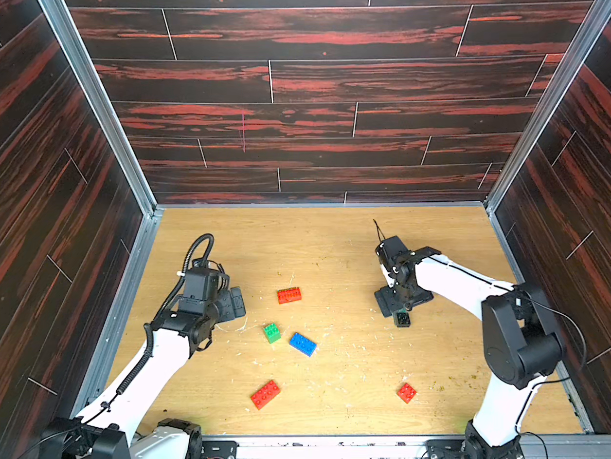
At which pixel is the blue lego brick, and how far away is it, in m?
(308, 347), 0.894 m
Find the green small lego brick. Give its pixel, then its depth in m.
(273, 333), 0.898 m
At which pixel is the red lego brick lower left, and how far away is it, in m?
(264, 396), 0.822 m
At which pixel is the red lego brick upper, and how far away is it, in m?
(284, 296), 0.986 m
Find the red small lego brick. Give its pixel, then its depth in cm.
(405, 392), 82.6 cm
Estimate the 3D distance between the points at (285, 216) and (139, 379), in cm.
78.0
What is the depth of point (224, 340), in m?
0.925
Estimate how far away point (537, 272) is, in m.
1.021
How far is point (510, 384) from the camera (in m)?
0.509
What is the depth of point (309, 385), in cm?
85.2
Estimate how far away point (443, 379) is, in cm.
86.5
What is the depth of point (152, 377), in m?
0.497
